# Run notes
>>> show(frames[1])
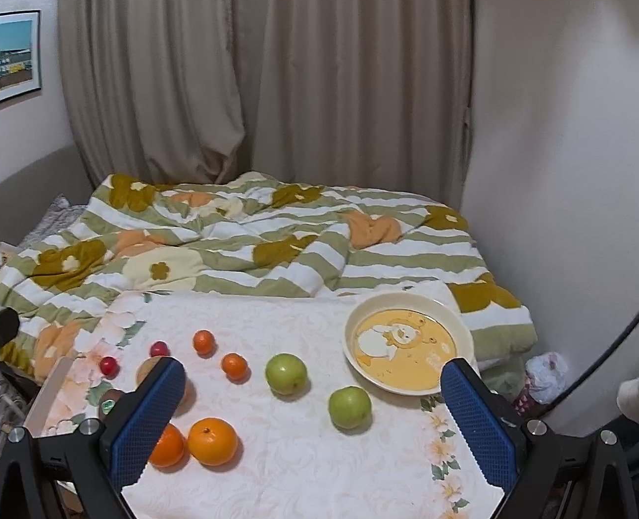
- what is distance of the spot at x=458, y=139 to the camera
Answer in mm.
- Around 1270 millimeters
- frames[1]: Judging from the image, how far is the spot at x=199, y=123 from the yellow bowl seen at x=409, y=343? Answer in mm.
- Around 1322 millimeters
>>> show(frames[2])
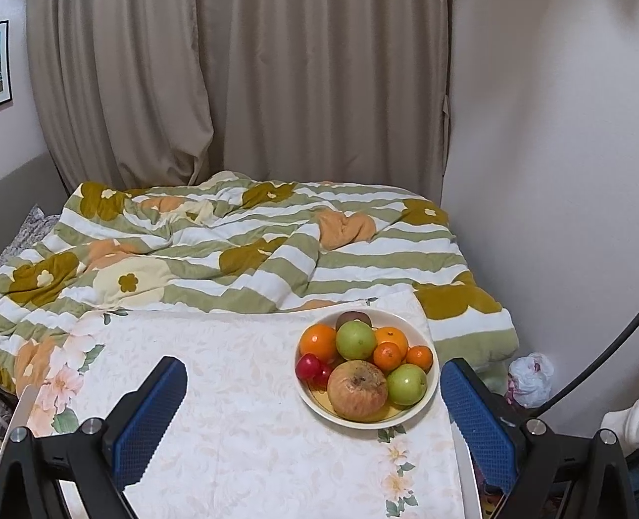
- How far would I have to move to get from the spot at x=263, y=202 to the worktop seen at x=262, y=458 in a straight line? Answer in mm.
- Around 1061 millimeters
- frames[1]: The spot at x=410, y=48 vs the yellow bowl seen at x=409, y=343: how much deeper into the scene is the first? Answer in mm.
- Around 699 millimeters
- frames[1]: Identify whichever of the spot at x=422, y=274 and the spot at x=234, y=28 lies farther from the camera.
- The spot at x=234, y=28
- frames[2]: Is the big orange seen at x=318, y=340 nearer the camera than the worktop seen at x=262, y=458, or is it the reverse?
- The worktop
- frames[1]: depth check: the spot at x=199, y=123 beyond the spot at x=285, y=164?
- No
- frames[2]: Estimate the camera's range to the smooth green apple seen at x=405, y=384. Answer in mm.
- Around 333 millimeters
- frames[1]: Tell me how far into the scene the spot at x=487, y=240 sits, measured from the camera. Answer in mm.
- Around 1169 millimeters
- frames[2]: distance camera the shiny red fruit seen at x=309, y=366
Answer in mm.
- Around 356 millimeters
